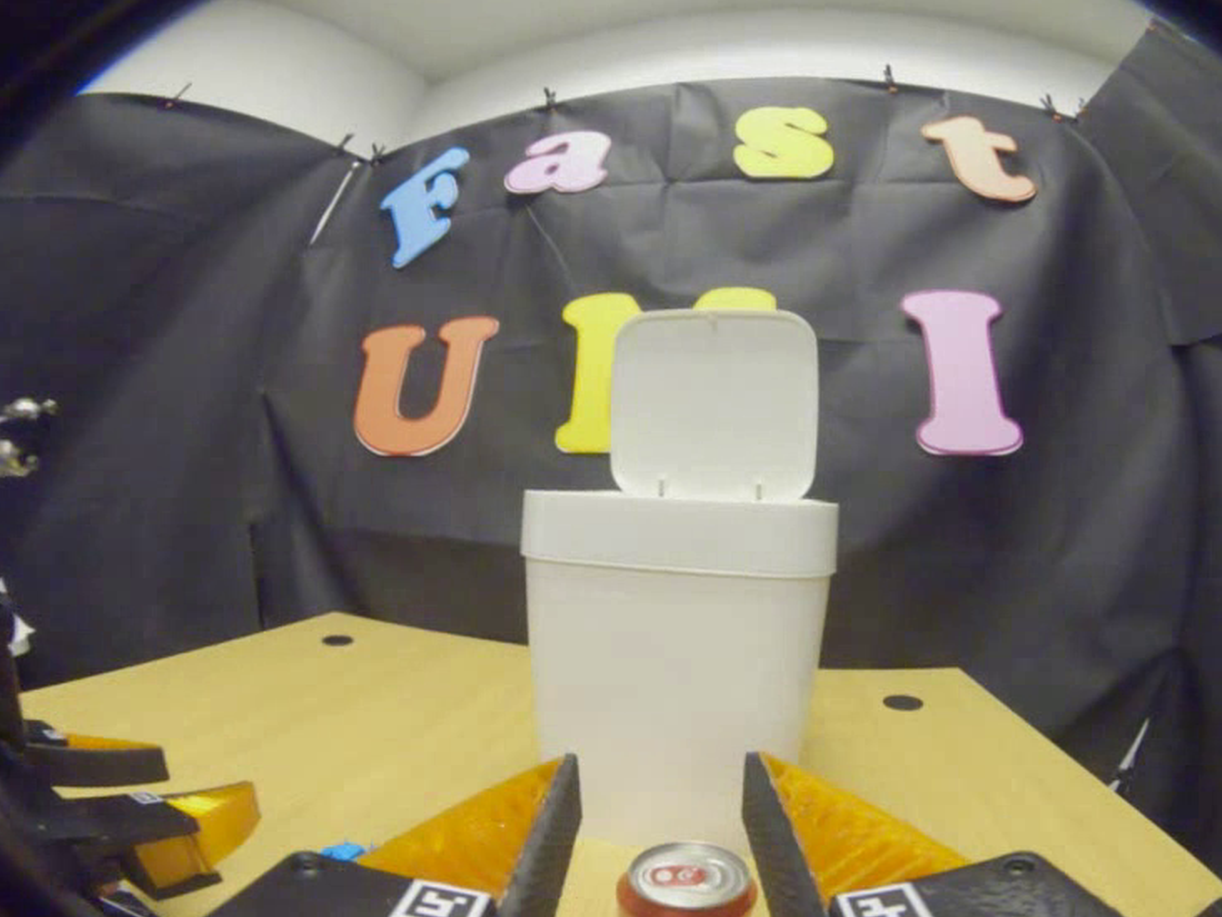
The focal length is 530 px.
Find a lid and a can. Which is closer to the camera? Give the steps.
Lid: at (711, 366), depth ~ 46.5 cm
Can: at (690, 881), depth ~ 19.3 cm
Compare the depths: 19.3 < 46.5
Answer: can
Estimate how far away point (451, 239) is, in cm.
88.9
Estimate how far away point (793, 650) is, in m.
0.30
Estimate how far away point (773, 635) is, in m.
0.30
